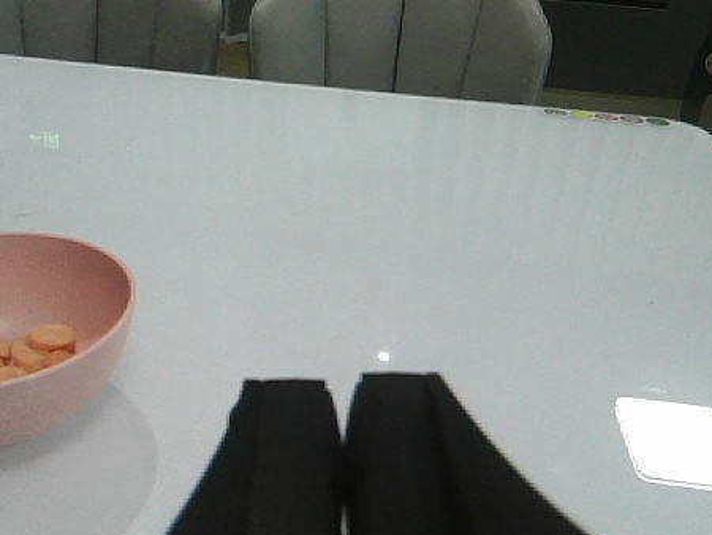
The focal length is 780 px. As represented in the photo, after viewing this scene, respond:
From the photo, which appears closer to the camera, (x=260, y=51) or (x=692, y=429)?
(x=692, y=429)

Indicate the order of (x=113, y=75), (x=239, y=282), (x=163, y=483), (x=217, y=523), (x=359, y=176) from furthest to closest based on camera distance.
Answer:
1. (x=113, y=75)
2. (x=359, y=176)
3. (x=239, y=282)
4. (x=163, y=483)
5. (x=217, y=523)

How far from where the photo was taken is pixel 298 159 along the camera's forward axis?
0.70 meters

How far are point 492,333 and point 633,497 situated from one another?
13.2 cm

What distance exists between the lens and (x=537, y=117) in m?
0.86

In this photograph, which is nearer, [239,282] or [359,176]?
[239,282]

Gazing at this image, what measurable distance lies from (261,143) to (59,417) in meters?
0.43

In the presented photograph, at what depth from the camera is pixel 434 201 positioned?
0.64m

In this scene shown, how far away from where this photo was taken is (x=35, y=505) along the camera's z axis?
0.33 m

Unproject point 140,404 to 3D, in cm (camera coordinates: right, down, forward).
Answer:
(-10.8, 6.8, 39.0)

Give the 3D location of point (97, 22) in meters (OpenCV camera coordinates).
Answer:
(-0.459, -0.433, 1.349)

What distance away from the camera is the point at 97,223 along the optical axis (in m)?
0.55

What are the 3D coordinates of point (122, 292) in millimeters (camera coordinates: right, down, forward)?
(-116, 12, 384)

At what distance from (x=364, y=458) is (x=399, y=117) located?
29.87 inches

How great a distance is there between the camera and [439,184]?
675 millimetres

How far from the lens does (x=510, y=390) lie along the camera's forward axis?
1.414 ft

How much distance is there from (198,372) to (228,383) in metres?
0.02

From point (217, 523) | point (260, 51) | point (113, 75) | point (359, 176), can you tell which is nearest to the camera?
point (217, 523)

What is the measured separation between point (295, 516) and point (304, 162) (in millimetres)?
621

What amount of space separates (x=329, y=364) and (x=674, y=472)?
178 mm

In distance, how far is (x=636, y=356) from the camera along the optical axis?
0.47 metres

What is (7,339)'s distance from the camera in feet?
1.32

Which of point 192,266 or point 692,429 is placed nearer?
point 692,429
